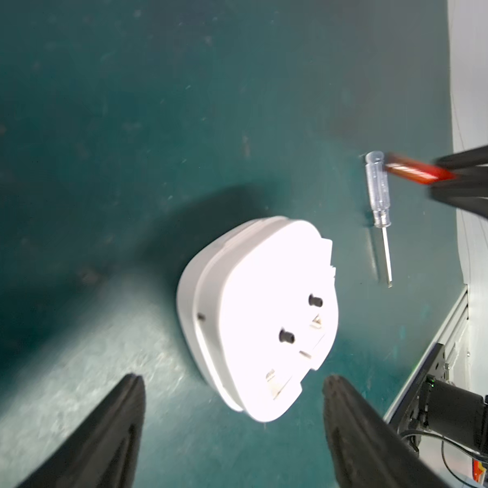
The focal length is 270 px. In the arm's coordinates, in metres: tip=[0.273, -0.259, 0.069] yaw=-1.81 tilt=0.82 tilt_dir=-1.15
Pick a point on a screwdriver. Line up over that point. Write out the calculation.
Screwdriver: pixel (375, 199)
Going straight down, the gripper lands at: (162, 342)
Error right in the image ≈ 0.227 m
Error up in the image ≈ 0.086 m
Image right, in the arm's axes = (cos(yaw), sin(yaw)) = (cos(-1.81), sin(-1.81)) = (-0.237, -0.972)
Image up, in the arm's axes = (-sin(yaw), cos(yaw)) = (0.972, -0.237)
Move = error right * image right + error up * image up = 0.227 * (-0.237, -0.972) + 0.086 * (0.972, -0.237) = (0.030, -0.241) m
Target = tip + move = (0.273, -0.259) + (0.030, -0.241) = (0.303, -0.500) m
Length of the move = sqrt(0.030^2 + (-0.241)^2) = 0.243 m
Lined up before the move (within 0.02 m)? 0.243 >= 0.02, so no
